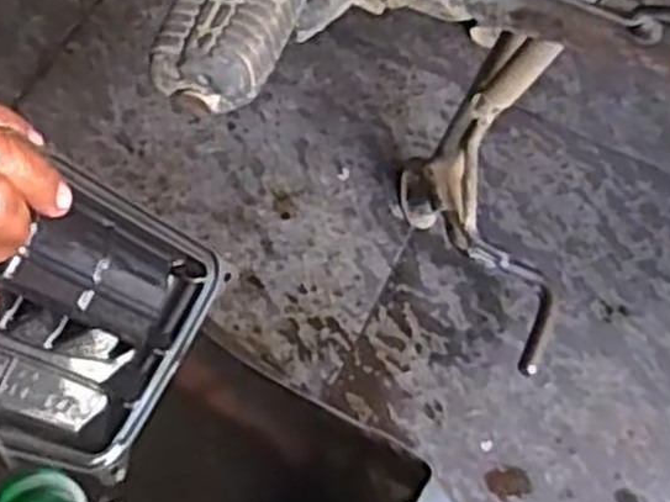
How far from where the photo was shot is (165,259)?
45.5 cm

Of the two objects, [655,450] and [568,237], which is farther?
[568,237]

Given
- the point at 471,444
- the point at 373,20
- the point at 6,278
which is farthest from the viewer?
the point at 373,20

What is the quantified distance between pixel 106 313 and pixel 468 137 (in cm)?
27.5

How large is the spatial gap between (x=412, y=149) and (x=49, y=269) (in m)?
0.347

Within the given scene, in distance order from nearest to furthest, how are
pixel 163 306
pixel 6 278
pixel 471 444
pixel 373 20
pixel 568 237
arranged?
pixel 6 278, pixel 163 306, pixel 471 444, pixel 568 237, pixel 373 20

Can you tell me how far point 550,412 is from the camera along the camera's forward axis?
1.982 feet

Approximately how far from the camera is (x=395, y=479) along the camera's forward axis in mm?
547

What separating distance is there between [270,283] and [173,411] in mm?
109

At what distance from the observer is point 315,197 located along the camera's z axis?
655 millimetres

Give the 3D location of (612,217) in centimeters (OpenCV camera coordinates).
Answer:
(19.1, -2.3, 67.5)

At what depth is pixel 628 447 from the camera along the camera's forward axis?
600mm

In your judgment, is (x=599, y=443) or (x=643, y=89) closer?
(x=599, y=443)

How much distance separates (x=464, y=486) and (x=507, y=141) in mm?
254

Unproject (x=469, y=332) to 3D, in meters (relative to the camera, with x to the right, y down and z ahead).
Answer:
(0.086, 0.053, 0.622)

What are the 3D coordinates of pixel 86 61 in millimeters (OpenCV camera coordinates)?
(-182, -140, 687)

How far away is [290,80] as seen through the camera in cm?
69.5

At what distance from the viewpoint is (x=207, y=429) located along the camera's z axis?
566 millimetres

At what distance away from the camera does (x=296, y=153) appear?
668 millimetres

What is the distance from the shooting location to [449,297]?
63.2 centimetres

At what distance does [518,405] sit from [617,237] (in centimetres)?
14.6

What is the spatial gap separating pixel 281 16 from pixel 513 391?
0.341 metres

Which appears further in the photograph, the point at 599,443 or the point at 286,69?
the point at 286,69
